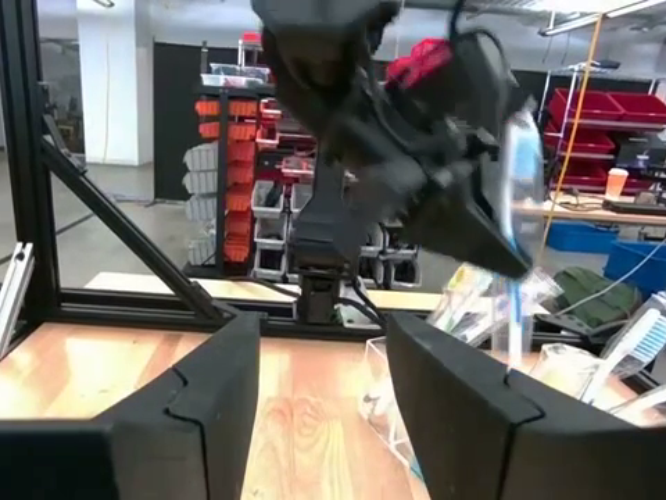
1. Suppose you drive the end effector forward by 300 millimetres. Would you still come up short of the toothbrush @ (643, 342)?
nope
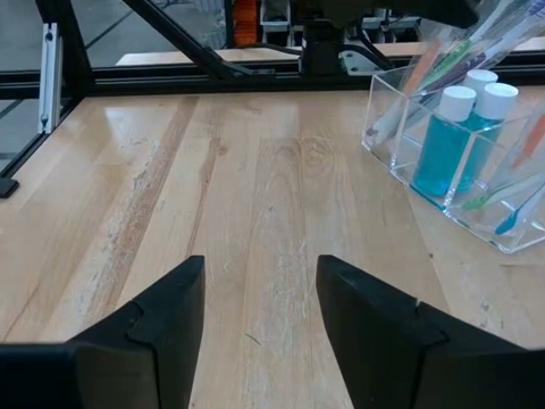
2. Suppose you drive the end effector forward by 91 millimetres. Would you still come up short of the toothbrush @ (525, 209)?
yep
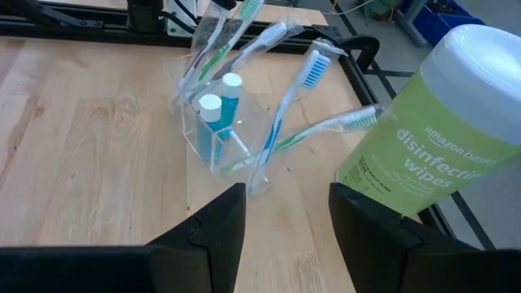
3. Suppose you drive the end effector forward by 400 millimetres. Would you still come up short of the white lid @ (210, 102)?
nope
